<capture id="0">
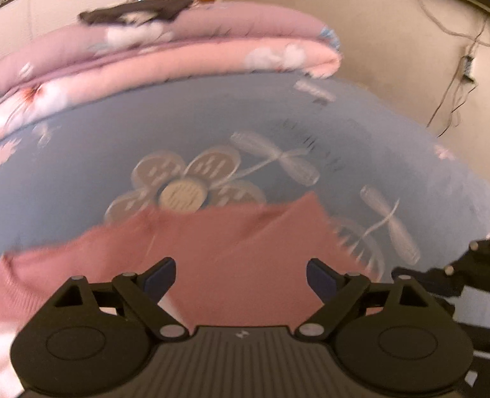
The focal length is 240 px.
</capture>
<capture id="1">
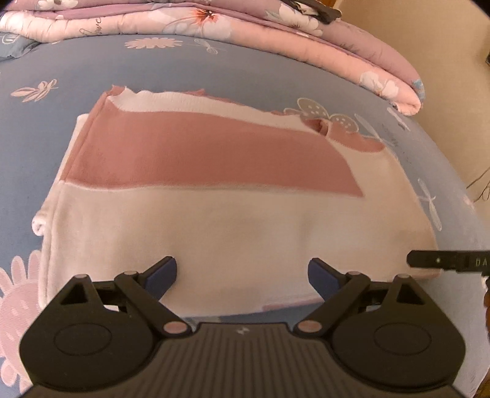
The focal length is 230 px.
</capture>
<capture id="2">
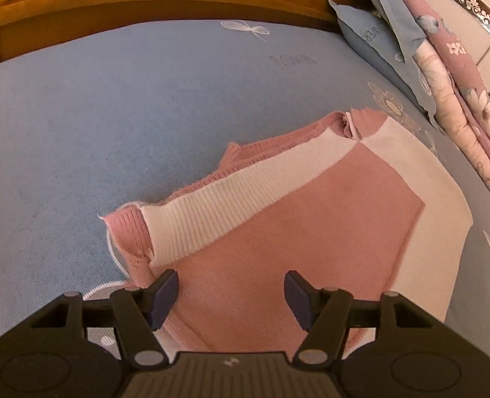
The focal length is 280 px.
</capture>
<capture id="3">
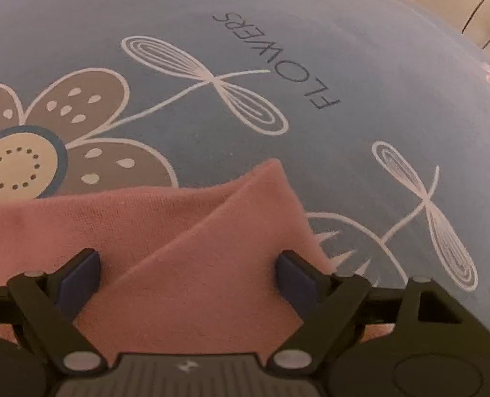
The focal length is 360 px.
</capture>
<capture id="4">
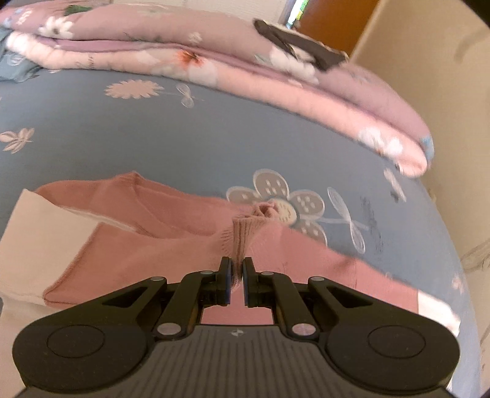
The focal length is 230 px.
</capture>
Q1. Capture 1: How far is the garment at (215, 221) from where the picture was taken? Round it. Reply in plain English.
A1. Looks like 7 in.

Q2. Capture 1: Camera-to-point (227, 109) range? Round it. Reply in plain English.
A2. Point (227, 109) sits about 11 in away.

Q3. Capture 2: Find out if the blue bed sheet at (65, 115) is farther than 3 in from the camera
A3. Yep

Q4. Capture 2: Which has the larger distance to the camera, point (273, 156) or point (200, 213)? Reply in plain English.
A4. Looks like point (273, 156).

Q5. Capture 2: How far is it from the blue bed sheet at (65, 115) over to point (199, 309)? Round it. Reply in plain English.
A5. Approximately 8 in.

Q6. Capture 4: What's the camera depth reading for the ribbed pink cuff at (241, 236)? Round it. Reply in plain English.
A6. It's about 6 in away.

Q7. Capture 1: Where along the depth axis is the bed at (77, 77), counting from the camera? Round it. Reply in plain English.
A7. The depth is 11 in.

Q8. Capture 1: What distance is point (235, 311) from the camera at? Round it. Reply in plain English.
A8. The depth is 6 in.

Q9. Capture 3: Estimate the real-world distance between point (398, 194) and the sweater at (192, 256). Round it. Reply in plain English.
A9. Best guess: 6 in.

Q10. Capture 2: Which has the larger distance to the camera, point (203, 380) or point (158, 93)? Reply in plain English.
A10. Point (158, 93).

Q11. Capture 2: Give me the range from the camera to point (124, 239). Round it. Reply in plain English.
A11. About 6 in.

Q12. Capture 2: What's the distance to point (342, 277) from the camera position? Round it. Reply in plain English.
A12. It's roughly 8 in from the lens.

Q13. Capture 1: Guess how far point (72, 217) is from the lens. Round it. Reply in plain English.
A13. 6 in from the camera.

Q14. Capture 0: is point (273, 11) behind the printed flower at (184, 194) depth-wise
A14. Yep

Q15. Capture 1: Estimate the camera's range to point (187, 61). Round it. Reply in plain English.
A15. 16 in.

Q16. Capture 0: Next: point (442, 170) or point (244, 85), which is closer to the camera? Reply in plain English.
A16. Point (442, 170), by the look of it.

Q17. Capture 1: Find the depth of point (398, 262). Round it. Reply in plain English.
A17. It's 8 in away.

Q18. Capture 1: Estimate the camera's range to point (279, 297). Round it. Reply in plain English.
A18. Roughly 7 in from the viewpoint.

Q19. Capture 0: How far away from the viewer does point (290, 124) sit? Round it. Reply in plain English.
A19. It's 16 in away.

